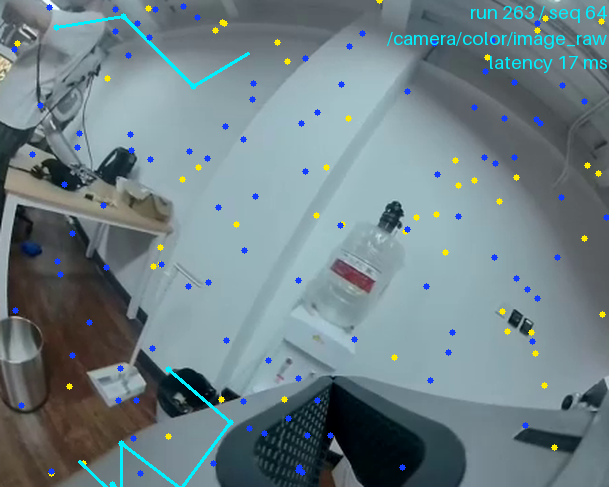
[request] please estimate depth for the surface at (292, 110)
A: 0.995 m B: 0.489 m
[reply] A: 0.995 m
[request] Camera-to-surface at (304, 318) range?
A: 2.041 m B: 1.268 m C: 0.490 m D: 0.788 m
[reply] D: 0.788 m
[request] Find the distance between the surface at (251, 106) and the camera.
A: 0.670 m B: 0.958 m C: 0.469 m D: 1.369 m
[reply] D: 1.369 m
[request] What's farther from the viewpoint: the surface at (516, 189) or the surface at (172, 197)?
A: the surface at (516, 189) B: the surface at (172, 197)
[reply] B: the surface at (172, 197)
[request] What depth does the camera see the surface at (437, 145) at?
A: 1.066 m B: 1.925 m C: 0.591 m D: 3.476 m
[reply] A: 1.066 m
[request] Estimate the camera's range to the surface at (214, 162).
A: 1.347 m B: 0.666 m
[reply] A: 1.347 m
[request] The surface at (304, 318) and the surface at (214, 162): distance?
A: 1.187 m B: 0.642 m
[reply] A: 1.187 m
